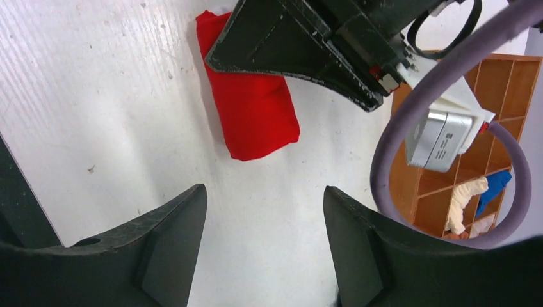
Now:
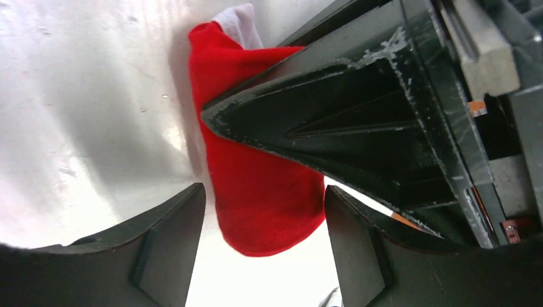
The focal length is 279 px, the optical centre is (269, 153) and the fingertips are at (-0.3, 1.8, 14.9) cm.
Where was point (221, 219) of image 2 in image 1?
[228, 140]
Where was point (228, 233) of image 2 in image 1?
[234, 150]
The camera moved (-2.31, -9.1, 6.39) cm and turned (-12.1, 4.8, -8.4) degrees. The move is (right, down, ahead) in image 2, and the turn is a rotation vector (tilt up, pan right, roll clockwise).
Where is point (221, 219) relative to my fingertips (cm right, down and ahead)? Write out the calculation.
In image 1: (228, 140)
Lens distortion: small
Without the rotation = (228, 140) rotated by (12.1, -4.8, 8.4) degrees = (209, 71)
Shift in y = 71 − 219 = -148 px
Pixels from centre = 71 − 153 = -82 px
Depth = (focal length × move down − pixels from centre × move ahead) / shift = (279 × (-9.1) − (-82) × 6.39) / (-148) = (-2538.9 − (-523.98)) / (-148) = -2014.92 / (-148) = 13.6 cm
Right of the camera = (x − centre x) × depth / focal length = (221 − 269) × 13.6 / 279 = -2.3 cm
Down from the camera = (y − centre y) × depth / focal length = (219 − 153) × 13.6 / 279 = 3.2 cm
Offset = (right, down, depth) − fingertips = (-2.3, 3.2, 13.6) − (-0.3, 1.8, 14.9) = (-2.0, 1.4, -1.3) cm
Is that point where the fingertips would close? maybe
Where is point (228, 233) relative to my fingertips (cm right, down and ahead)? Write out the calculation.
In image 1: (234, 150)
Lens distortion: small
Without the rotation = (234, 150) rotated by (12.1, -4.8, 8.4) degrees = (214, 83)
Shift in y = 83 − 233 = -150 px
Pixels from centre = 83 − 153 = -70 px
Depth = (focal length × move down − pixels from centre × move ahead) / shift = (279 × (-9.1) − (-70) × 6.39) / (-150) = (-2538.9 − (-447.3)) / (-150) = -2091.6 / (-150) = 13.9 cm
Right of the camera = (x − centre x) × depth / focal length = (228 − 269) × 13.9 / 279 = -2.0 cm
Down from the camera = (y − centre y) × depth / focal length = (233 − 153) × 13.9 / 279 = 4.0 cm
Offset = (right, down, depth) − fingertips = (-2.0, 4.0, 13.9) − (-0.3, 1.8, 14.9) = (-1.7, 2.2, -1.0) cm
Is that point where the fingertips would close? yes
